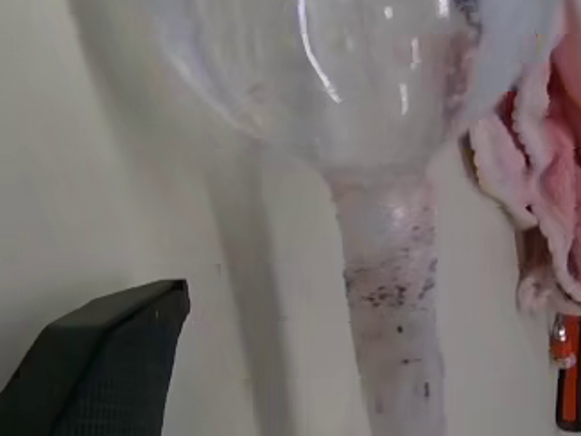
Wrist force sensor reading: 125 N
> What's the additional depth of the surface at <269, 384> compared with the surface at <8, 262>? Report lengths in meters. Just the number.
0.058
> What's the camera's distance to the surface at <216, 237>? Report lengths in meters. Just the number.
0.144
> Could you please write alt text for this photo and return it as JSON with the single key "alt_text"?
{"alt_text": "Close-up of a clear, rounded object with a speckled stem on a pale surface, with a pink cloth at the right and a dark gripper finger at the lower left."}
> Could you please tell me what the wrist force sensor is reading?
The wrist force sensor is reading 125 N.
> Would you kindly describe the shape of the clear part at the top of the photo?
It is rounded, like a bulb or bowl, and curves inward towards the bottom.
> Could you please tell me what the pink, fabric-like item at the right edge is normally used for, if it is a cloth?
A cloth like that is normally used for wiping or drying things.
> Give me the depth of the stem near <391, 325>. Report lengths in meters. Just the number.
0.106
